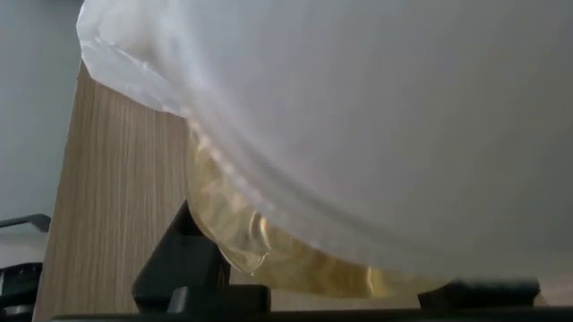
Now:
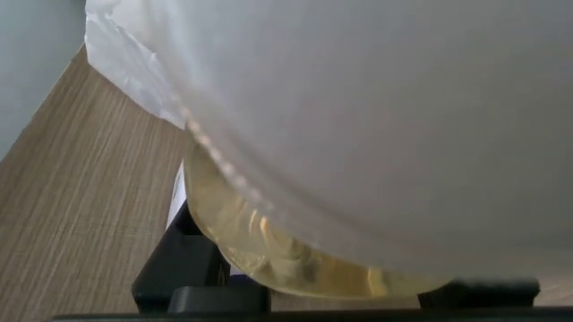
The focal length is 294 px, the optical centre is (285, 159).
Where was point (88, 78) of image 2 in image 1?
[95, 91]
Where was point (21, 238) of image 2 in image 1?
[95, 227]
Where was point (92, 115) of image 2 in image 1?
[110, 123]
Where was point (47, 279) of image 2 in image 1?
[122, 250]
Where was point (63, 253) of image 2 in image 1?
[126, 231]
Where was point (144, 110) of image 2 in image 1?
[149, 108]
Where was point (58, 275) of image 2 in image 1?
[128, 246]
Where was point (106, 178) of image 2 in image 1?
[138, 171]
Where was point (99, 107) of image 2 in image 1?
[113, 115]
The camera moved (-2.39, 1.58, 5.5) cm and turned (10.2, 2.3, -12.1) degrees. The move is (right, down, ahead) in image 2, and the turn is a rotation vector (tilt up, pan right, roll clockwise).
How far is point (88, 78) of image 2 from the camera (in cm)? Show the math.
In image 1: (95, 91)
Lens distortion: small
With the camera's turn undone = (95, 91) rotated by (-10.2, -2.3, 12.1) degrees = (98, 104)
Disparity in y = 104 - 78 = 26 px
Pixels from centre = 104 - 159 = -55 px
Depth = (focal length * move down - pixels from centre * move ahead) / disparity = (294 * 1.58 - (-55) * 5.5) / 26 = (464.52 - (-302.5)) / 26 = 767.02 / 26 = 29.5 cm
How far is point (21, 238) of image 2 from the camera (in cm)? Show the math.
In image 1: (95, 227)
Lens distortion: small
With the camera's turn undone = (95, 227) rotated by (-10.2, -2.3, 12.1) degrees = (52, 240)
Disparity in x = 52 - 21 = 31 px
Pixels from centre = 52 - 285 = -233 px
Depth = (focal length * move right - pixels from centre * move ahead) / disparity = (294 * (-2.39) - (-233) * 5.5) / 31 = (-702.66 - (-1281.5)) / 31 = 578.84 / 31 = 18.7 cm
